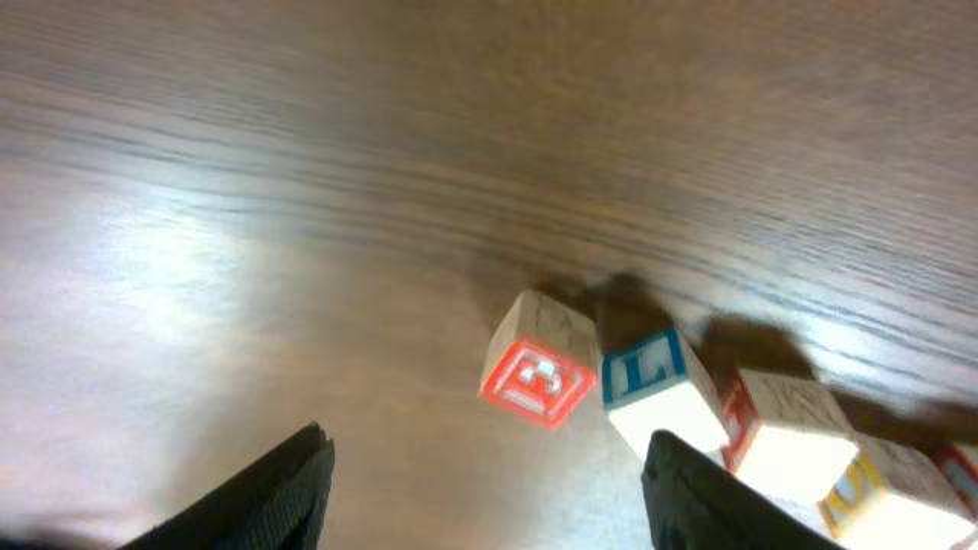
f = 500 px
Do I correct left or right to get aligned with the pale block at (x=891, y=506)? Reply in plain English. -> From what I can see, right.
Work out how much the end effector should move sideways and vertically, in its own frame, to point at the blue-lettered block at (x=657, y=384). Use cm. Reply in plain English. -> It's 5.6 cm right and 2.8 cm down in the gripper's frame.
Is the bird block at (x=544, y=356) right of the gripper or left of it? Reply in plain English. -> For the bird block at (x=544, y=356), it's right.
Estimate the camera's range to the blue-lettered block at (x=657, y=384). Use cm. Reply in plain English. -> It's roughly 16.0 cm from the lens.
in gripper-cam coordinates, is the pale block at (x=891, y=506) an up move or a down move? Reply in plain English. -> Nudge it down.
